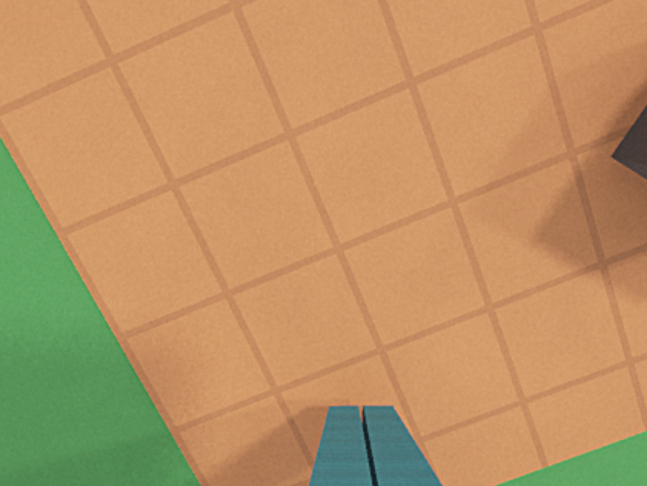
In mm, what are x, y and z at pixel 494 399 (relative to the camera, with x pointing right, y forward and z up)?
(32, 106, -30)

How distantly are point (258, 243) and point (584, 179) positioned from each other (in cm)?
5.6

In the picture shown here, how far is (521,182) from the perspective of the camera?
9.5 cm

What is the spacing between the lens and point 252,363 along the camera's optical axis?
0.334 feet

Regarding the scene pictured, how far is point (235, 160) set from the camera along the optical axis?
0.092 metres

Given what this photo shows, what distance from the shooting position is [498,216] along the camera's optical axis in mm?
96

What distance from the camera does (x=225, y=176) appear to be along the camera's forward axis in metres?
0.092

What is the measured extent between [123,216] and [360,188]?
4.0 centimetres

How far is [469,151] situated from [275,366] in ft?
0.167

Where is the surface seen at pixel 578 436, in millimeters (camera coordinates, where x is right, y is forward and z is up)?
(49, 109, -37)

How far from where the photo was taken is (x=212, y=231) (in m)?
0.095

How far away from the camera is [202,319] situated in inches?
3.89

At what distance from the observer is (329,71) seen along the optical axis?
0.088m

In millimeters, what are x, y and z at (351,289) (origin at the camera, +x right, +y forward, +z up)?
(5, 99, -8)

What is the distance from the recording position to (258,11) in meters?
0.086

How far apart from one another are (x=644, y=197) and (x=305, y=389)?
0.068 meters
